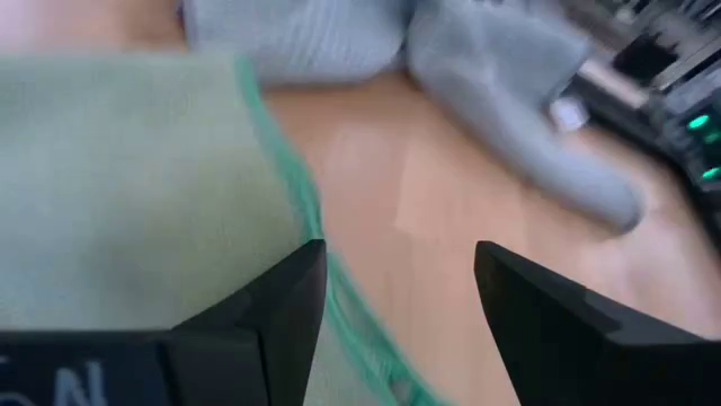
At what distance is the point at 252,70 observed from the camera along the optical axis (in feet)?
0.67

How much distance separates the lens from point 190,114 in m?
0.17

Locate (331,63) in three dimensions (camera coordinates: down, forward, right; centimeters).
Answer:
(-8.5, 22.4, -1.7)

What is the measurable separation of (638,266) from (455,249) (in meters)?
0.19

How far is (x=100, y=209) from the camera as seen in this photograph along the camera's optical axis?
0.14 meters

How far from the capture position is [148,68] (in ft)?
0.57

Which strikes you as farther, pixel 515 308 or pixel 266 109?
pixel 266 109

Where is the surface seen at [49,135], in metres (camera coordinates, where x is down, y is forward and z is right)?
(-0.026, 0.140, -0.121)

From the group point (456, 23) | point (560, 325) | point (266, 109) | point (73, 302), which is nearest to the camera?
point (560, 325)

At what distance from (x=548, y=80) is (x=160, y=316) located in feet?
1.12

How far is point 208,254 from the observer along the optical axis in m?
0.14

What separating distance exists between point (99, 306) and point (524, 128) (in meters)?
0.28

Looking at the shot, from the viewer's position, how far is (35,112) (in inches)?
5.62

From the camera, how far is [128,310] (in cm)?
12.2

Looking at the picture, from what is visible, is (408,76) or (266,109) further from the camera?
(408,76)

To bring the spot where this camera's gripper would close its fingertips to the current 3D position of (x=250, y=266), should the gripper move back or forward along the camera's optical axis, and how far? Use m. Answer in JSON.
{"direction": "forward", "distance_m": 0.040}

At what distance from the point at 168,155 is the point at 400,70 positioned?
0.19m

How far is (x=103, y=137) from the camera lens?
150 mm

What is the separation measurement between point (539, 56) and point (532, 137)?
8.1 cm

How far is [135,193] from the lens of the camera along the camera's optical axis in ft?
0.47

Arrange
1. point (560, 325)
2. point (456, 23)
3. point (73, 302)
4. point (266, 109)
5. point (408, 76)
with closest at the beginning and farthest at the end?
1. point (560, 325)
2. point (73, 302)
3. point (266, 109)
4. point (456, 23)
5. point (408, 76)

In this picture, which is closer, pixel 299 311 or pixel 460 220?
pixel 299 311

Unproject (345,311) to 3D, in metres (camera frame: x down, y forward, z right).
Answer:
(0.047, 0.158, -0.006)

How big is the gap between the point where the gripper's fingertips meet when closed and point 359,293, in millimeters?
62

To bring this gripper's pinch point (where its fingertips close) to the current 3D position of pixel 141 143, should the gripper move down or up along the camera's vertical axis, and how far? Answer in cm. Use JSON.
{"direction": "up", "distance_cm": 4.4}

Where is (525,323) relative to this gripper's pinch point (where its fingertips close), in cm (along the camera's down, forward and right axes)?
(0.6, -3.4, 2.4)

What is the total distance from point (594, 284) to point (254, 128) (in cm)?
24.5
